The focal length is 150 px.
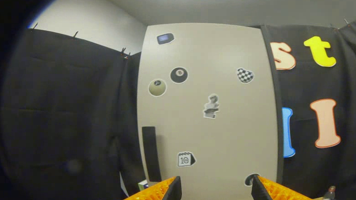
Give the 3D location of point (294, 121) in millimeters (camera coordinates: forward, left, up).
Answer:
(534, -538, -99)

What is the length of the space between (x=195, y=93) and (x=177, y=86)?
0.041m

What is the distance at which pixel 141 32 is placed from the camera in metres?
1.797

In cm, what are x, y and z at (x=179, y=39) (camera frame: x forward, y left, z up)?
(34.3, 0.5, 16.9)

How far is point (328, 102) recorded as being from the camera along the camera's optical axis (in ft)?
1.453

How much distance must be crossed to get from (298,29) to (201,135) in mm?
937

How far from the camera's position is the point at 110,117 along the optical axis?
103.5 cm

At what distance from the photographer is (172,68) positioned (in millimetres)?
327

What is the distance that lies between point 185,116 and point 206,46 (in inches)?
7.71

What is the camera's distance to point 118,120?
105.0 centimetres

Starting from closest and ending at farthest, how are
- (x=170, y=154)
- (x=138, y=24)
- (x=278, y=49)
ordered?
(x=170, y=154), (x=278, y=49), (x=138, y=24)

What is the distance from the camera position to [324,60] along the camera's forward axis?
0.483m

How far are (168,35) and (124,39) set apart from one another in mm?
1503

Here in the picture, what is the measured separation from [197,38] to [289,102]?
56.3 centimetres

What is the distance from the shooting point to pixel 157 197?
9.4cm

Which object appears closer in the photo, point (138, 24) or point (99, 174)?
point (99, 174)

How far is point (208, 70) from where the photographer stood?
0.319m

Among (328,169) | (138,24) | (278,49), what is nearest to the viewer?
(328,169)

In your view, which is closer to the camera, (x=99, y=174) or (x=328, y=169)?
(x=328, y=169)

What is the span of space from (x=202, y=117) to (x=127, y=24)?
75.52 inches

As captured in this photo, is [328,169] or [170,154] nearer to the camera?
[170,154]

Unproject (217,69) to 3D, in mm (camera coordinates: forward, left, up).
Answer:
(318, -85, 80)

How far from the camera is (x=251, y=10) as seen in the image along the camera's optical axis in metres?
1.257
